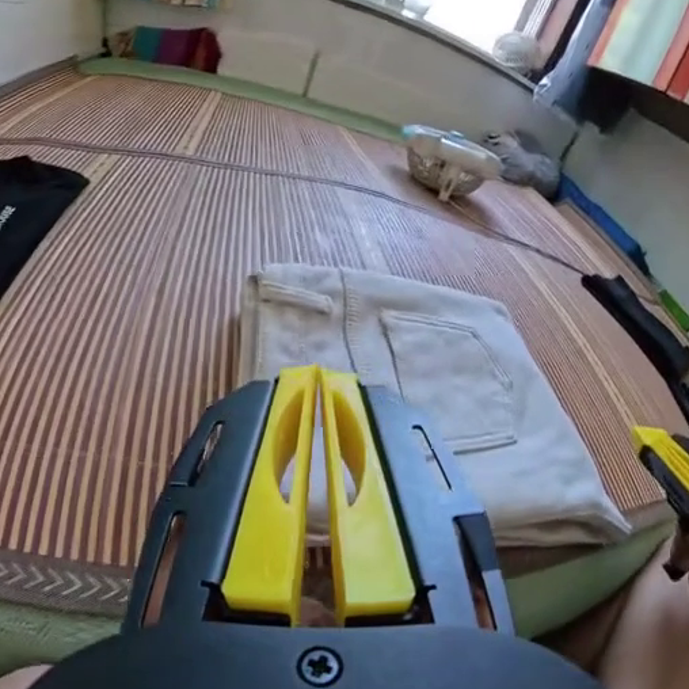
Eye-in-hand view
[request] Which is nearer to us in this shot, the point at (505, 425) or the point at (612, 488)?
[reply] The point at (505, 425)
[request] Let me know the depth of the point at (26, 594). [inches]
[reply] 7.5 inches
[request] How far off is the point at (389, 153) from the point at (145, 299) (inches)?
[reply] 53.6 inches
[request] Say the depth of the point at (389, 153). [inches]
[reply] 59.3 inches
